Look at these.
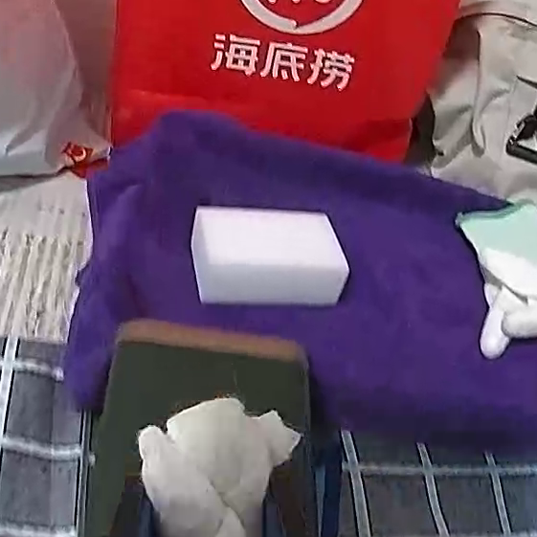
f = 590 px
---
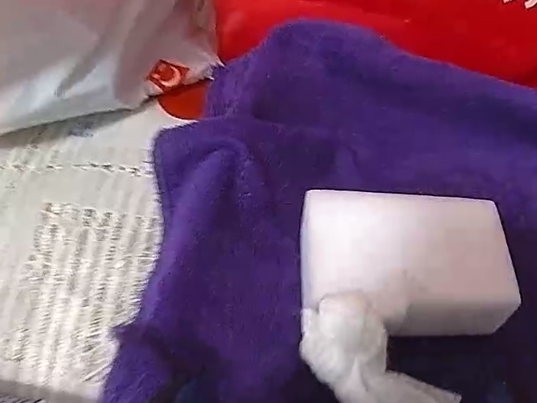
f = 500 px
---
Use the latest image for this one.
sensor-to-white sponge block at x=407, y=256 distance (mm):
179
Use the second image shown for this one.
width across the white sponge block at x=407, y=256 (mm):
54
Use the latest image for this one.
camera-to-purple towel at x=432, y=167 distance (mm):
243
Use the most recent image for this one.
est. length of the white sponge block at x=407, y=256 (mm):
81
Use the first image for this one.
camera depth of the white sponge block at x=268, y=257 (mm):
308
